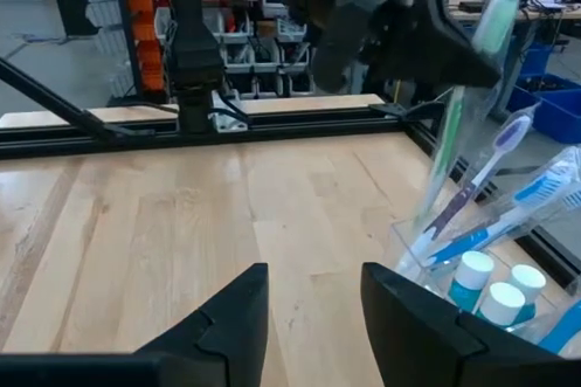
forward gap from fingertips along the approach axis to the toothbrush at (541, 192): 13.7 cm
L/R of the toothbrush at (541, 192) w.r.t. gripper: right
